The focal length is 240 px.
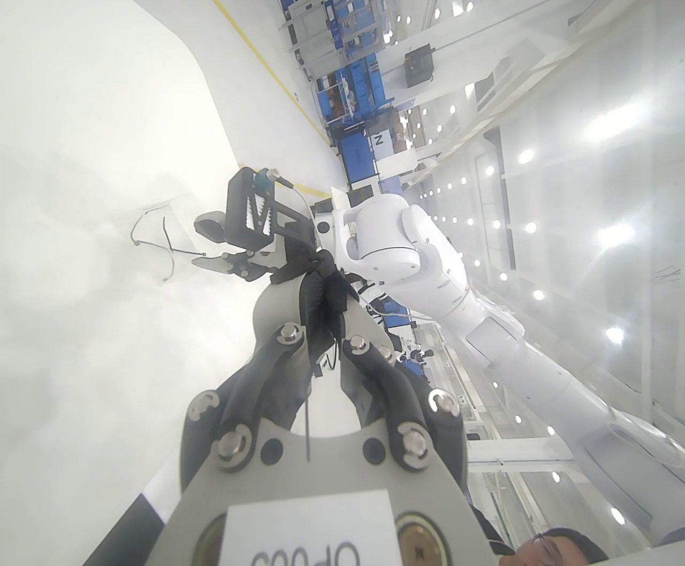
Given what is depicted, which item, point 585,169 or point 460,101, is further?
point 460,101

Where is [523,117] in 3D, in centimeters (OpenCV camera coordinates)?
(346.9, -292.6, 426.9)

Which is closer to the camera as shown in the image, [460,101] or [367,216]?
[367,216]

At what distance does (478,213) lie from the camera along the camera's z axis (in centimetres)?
566.3

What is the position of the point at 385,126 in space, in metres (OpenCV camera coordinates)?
(1.258, -3.471, 5.360)

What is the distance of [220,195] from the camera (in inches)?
18.42

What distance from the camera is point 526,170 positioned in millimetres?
4356

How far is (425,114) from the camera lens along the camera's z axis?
576.7 centimetres

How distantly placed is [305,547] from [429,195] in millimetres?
7154

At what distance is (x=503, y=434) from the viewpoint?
15.684 ft

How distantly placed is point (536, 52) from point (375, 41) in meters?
2.576

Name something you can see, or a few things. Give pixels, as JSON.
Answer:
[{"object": "held tie", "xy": [307, 429]}]

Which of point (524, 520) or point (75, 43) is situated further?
point (524, 520)

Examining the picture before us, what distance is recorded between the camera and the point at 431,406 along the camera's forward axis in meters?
0.072

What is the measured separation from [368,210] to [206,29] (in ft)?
8.345

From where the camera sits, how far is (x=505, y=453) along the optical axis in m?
3.791

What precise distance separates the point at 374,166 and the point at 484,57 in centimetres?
250.8

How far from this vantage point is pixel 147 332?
282mm
